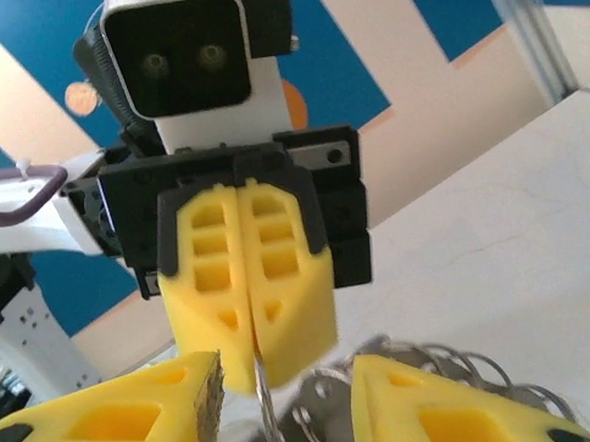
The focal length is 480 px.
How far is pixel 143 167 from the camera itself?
17.1 cm

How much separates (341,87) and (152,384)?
71.6 centimetres

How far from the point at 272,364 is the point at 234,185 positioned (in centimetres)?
6.6

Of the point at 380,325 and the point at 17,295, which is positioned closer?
the point at 17,295

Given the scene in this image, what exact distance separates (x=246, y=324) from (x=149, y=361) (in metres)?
0.863

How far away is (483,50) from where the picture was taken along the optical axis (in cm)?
74.1

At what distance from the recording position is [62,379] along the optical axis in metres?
0.508

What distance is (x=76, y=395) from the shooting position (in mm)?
72

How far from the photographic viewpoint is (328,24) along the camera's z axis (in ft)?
2.312

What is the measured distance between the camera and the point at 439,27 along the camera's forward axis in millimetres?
719

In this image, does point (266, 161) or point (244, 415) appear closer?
point (266, 161)

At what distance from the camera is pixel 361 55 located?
0.728 meters

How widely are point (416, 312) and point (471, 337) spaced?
0.085 m

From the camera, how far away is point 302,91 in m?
0.743

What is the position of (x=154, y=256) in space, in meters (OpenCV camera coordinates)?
(-0.056, 0.014, 0.190)

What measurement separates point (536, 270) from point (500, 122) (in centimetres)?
36.6

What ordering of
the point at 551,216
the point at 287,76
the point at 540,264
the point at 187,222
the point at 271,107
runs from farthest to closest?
the point at 287,76 → the point at 551,216 → the point at 540,264 → the point at 271,107 → the point at 187,222

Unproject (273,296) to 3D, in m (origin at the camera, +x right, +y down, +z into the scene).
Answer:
(-0.006, 0.020, 0.129)

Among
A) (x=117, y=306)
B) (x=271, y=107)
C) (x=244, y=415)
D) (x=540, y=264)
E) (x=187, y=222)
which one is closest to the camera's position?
(x=187, y=222)

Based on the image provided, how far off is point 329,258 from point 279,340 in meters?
0.029

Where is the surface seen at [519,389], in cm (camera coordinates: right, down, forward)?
(19.3, 14.4, 42.0)

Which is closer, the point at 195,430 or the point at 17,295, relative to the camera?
the point at 195,430

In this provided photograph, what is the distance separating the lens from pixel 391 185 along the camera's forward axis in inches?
32.43
